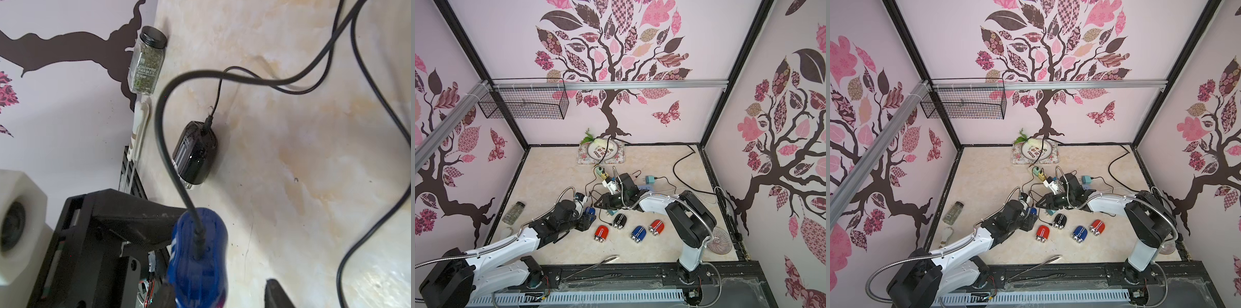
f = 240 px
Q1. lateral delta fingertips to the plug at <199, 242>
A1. left 0.011 meters

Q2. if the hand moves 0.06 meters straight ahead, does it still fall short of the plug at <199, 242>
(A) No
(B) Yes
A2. (A)

